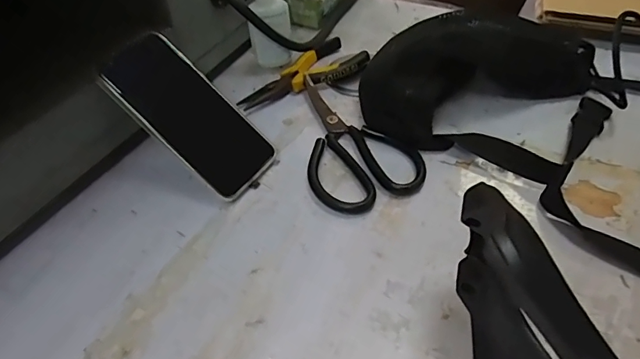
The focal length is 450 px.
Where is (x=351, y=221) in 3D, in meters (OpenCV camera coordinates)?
(0.027, 0.036, 0.382)

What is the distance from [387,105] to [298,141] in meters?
0.094

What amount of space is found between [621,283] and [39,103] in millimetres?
470

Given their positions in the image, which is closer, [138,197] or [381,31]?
[138,197]

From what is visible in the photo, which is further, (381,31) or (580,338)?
(381,31)

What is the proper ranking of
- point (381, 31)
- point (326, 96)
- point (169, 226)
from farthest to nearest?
point (381, 31), point (326, 96), point (169, 226)

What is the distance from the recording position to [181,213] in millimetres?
397

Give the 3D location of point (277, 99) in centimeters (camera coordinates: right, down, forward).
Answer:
(-4.7, -8.9, 49.9)

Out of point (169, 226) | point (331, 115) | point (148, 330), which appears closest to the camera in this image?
point (148, 330)

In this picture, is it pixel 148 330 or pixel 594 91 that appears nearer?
pixel 148 330

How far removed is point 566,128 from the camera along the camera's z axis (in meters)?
0.438

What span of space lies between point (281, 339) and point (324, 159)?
0.180m

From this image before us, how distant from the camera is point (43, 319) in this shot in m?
0.333

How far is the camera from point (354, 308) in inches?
12.82

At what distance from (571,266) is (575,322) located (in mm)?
170

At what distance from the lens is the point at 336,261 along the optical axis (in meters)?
0.354

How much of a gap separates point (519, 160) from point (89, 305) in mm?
369

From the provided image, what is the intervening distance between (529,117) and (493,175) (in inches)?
3.92

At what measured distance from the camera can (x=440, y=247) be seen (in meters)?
0.354

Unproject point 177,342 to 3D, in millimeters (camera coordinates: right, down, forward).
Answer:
(-100, 115, 315)

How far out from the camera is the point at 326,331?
0.315 m

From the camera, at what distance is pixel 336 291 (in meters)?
0.336

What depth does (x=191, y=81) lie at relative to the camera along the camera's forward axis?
42.0 centimetres
